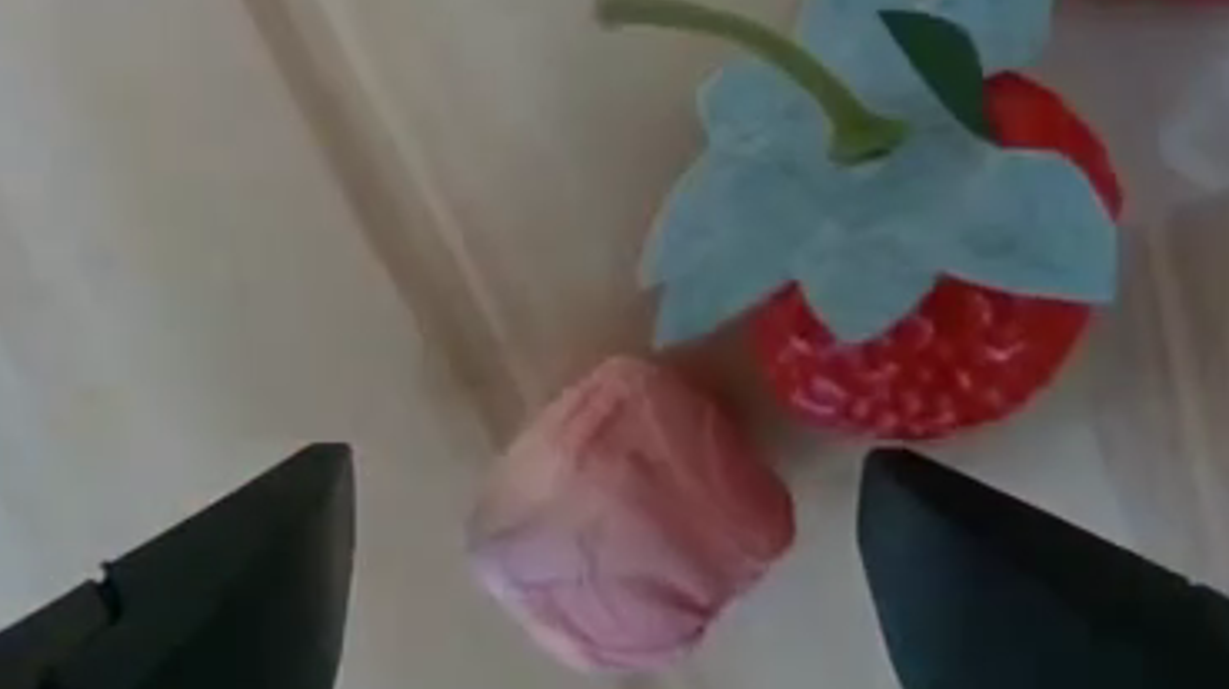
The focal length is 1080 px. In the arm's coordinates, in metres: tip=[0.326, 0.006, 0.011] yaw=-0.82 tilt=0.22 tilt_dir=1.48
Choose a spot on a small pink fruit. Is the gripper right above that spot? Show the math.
Small pink fruit: at (627, 557)
Going straight down, the gripper lands at: (611, 494)
Error right in the picture ≈ 0.001 m
Error up in the picture ≈ -0.001 m
Picture right, in the arm's axes = (cos(yaw), sin(yaw)) = (cos(-0.82), sin(-0.82)) = (0.682, -0.731)
Picture up, in the arm's axes = (-sin(yaw), cos(yaw)) = (0.731, 0.682)
Move = error right · picture right + error up · picture up = 0.001 · (0.682, -0.731) + (-0.001) · (0.731, 0.682) = (0.000, -0.001) m
Target = tip + move = (0.326, 0.006) + (0.000, -0.001) = (0.326, 0.005) m
Length of the move = √(0.000² + (-0.001)²) = 0.001 m
Lined up (within 0.02 m)? 0.001 < 0.02, so yes
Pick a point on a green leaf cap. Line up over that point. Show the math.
Green leaf cap: at (864, 221)
Going straight down, the gripper lands at: (611, 494)
Error right in the picture ≈ 0.019 m
Error up in the picture ≈ 0.031 m
Picture right, in the arm's axes = (cos(yaw), sin(yaw)) = (cos(-0.82), sin(-0.82)) = (0.682, -0.731)
Picture up, in the arm's axes = (-sin(yaw), cos(yaw)) = (0.731, 0.682)
Move = error right · picture right + error up · picture up = 0.019 · (0.682, -0.731) + 0.031 · (0.731, 0.682) = (0.036, 0.007) m
Target = tip + move = (0.326, 0.006) + (0.036, 0.007) = (0.362, 0.013) m
Length of the move = √(0.036² + 0.007²) = 0.037 m
Lined up to begin with (within 0.02 m)? 0.037 ≥ 0.02, so no
